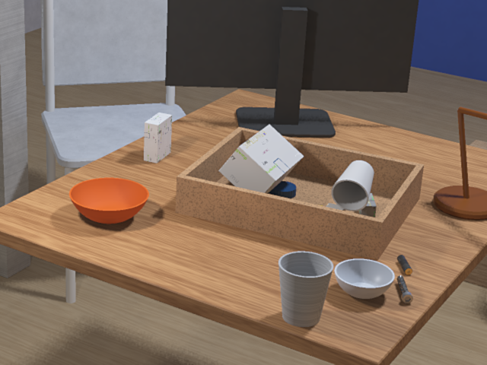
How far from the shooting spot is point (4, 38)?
9.993ft

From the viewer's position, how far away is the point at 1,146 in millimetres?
3162

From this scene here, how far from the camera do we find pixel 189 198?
6.762 ft

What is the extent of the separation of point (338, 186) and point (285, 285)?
0.40 metres

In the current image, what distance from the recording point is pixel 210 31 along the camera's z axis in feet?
8.02

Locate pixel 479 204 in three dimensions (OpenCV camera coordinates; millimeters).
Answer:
(463, 43, 2156)

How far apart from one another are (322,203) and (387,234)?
0.21m

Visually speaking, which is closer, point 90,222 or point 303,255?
point 303,255

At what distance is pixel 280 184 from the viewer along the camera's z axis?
218.5 centimetres

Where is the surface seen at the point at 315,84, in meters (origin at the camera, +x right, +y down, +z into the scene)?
(0.165, -0.226, 2.516)

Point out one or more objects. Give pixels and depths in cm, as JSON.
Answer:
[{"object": "box", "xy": [157, 138], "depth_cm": 227.4}, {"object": "cap", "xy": [284, 189], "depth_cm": 216.2}]

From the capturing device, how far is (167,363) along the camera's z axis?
2.96 meters

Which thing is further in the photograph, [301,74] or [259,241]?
[301,74]

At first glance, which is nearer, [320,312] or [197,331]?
[320,312]

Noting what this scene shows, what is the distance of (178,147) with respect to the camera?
238.7 cm

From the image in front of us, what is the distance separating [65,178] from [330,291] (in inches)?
25.58

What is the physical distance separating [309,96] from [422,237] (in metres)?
3.04

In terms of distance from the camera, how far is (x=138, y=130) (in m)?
3.27
